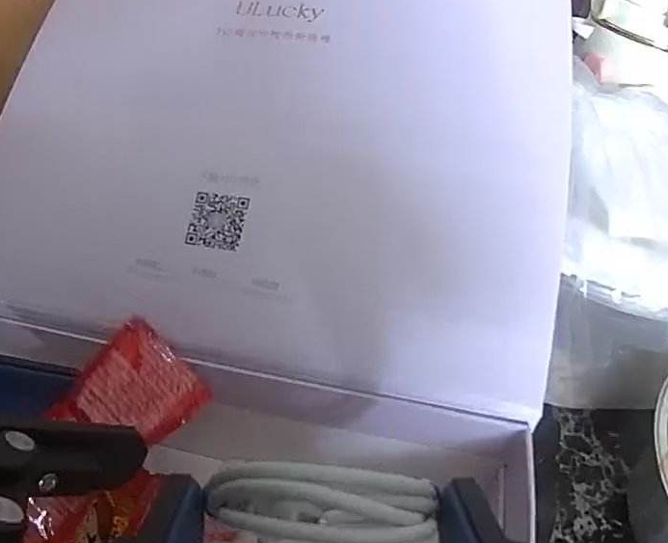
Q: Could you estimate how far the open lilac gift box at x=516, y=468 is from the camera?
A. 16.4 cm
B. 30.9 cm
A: A. 16.4 cm
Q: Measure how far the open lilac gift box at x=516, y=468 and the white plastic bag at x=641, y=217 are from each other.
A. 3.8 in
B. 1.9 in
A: A. 3.8 in
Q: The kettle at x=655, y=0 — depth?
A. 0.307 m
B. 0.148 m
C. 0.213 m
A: A. 0.307 m
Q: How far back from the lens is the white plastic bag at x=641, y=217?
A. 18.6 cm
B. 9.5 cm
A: A. 18.6 cm
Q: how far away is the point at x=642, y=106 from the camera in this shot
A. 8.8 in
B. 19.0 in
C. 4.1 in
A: A. 8.8 in
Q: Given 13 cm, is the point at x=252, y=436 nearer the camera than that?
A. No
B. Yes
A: A. No
